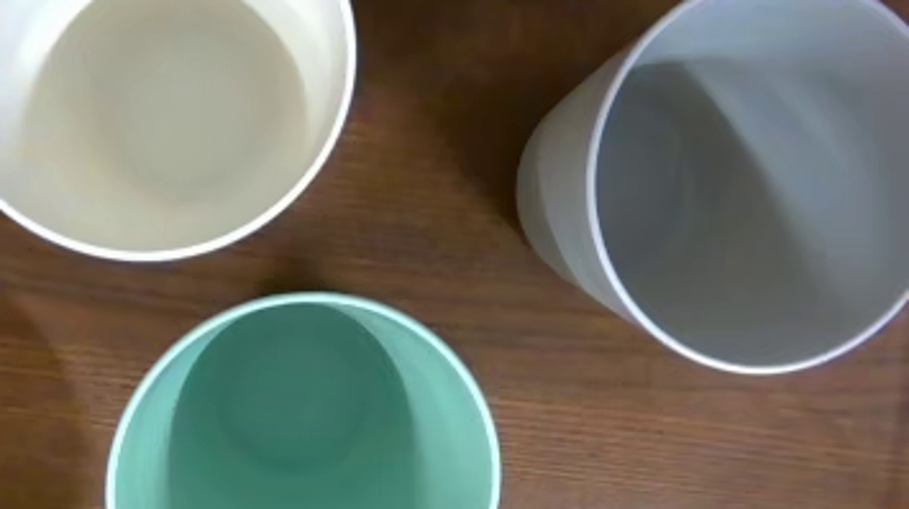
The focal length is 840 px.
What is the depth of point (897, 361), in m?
0.257
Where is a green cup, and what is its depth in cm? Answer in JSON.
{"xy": [303, 461], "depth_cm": 24.5}
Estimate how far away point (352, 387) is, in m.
0.243
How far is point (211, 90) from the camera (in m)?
0.231
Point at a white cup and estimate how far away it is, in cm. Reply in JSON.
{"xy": [741, 167], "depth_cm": 22.5}
